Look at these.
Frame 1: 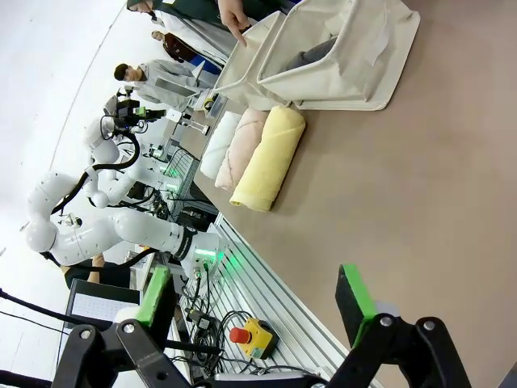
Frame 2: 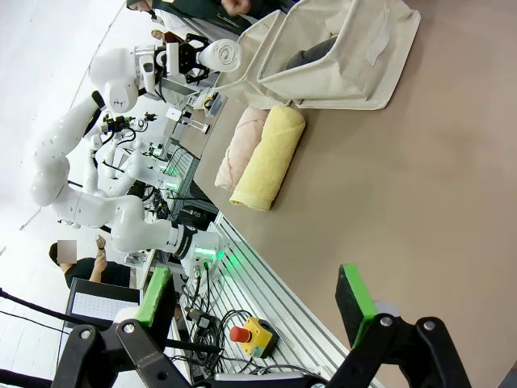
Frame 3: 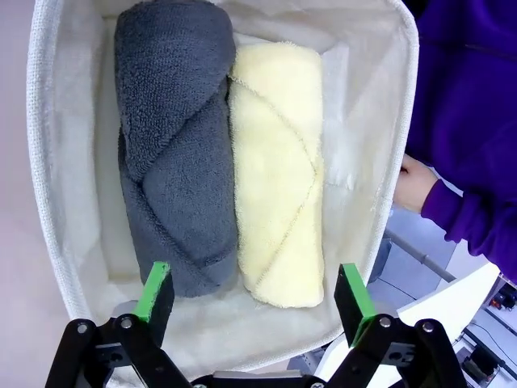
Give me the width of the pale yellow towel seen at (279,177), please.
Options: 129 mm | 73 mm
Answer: 73 mm
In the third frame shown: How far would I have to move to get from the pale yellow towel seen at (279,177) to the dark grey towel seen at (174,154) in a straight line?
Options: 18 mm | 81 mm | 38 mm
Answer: 81 mm
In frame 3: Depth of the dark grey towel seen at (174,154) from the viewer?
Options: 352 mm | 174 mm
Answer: 174 mm
